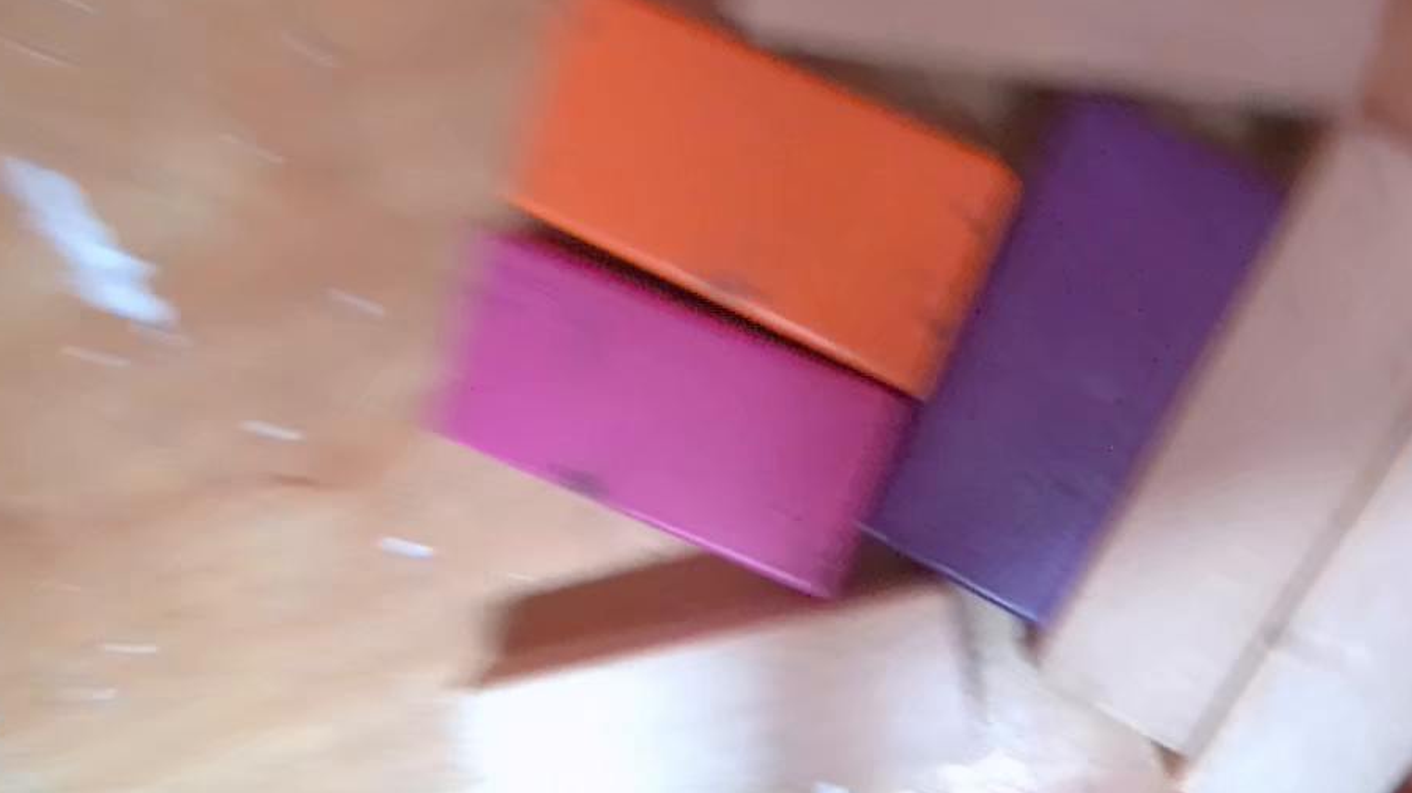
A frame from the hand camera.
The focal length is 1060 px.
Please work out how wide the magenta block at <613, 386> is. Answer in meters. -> 0.029 meters
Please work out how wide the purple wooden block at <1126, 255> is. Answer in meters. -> 0.028 meters
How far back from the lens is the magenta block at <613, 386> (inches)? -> 5.8 inches
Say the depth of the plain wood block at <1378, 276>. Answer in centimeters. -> 13.0 centimeters
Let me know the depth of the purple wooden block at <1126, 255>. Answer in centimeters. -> 13.4 centimeters
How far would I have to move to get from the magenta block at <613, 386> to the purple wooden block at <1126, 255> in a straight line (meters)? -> 0.069 meters
